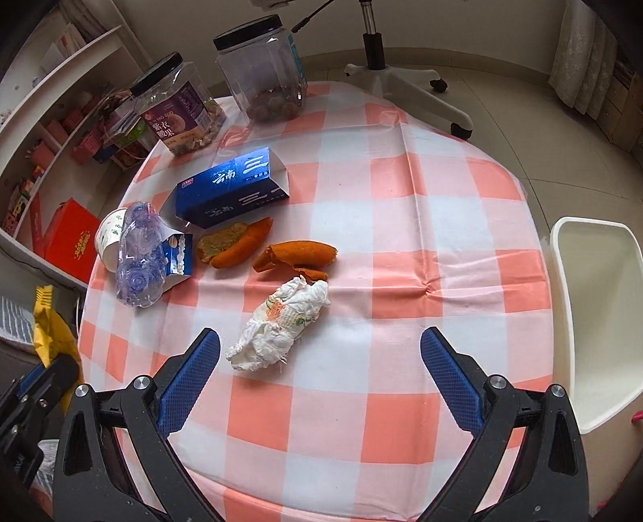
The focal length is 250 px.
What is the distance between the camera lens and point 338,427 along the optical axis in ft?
0.501

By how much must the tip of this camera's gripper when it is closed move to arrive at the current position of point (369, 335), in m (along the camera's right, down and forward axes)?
(0.035, 0.018, 0.048)

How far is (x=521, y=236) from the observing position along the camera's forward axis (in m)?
0.176

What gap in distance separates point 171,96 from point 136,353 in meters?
0.343

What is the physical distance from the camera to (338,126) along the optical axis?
281 millimetres

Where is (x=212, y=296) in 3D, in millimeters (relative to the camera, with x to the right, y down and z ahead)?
(-106, 33, 222)

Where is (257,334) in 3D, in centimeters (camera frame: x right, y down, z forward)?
(-4.6, 5.1, 16.7)

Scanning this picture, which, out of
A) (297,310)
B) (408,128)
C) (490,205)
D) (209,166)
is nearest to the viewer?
(297,310)

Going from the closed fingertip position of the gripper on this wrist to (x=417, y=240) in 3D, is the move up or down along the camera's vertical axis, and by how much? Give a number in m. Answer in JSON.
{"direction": "up", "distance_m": 0.055}

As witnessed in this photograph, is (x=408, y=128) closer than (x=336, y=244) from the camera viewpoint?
No

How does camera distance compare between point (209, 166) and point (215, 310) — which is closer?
point (215, 310)

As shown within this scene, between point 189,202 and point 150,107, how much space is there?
218 mm

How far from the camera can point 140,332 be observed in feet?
0.741

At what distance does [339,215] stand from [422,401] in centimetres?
17.3

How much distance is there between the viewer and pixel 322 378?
0.562ft

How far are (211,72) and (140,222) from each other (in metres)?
1.190

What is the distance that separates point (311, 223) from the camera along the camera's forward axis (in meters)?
0.230

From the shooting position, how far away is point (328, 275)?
0.668ft

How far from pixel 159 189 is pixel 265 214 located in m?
0.233

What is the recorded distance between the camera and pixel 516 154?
512mm

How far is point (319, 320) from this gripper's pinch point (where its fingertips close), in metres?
0.062

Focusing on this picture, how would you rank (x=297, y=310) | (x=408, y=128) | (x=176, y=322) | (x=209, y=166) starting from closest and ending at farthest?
(x=297, y=310) < (x=176, y=322) < (x=408, y=128) < (x=209, y=166)

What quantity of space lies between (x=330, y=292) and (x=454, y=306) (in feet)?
0.327

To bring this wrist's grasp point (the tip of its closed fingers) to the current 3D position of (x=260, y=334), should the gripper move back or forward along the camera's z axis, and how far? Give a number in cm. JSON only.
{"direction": "forward", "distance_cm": 3.9}

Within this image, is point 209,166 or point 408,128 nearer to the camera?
point 408,128

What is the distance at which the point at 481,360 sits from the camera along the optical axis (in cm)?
14.7

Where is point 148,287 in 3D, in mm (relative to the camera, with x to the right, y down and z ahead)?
(-162, 23, 190)
